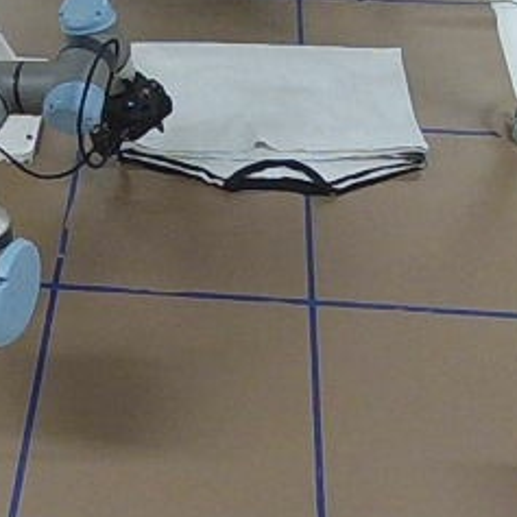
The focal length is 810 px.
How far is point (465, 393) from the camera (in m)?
1.15
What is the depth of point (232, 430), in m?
1.11
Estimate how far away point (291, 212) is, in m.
1.35
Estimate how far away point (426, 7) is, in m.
1.67
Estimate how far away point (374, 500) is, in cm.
105.6
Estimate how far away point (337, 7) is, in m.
1.68
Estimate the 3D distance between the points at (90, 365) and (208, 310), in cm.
20.0
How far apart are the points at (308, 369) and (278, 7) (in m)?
0.88
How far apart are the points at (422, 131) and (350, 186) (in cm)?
19.6
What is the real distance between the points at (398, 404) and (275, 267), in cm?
28.9
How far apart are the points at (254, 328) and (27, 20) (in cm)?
85.7
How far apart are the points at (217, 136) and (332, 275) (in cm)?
35.4
